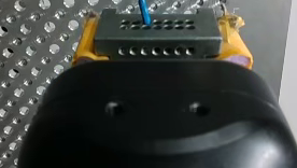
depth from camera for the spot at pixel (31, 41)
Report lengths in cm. 28.4 cm.
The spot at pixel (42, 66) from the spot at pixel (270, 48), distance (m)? Straight line: 0.216 m.
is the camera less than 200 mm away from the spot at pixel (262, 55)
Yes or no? no
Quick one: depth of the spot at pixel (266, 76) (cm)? Looks like 32.6 cm.
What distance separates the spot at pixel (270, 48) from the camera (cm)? It's 31.1 cm away.
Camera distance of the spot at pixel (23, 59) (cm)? Approximately 29.3 cm.
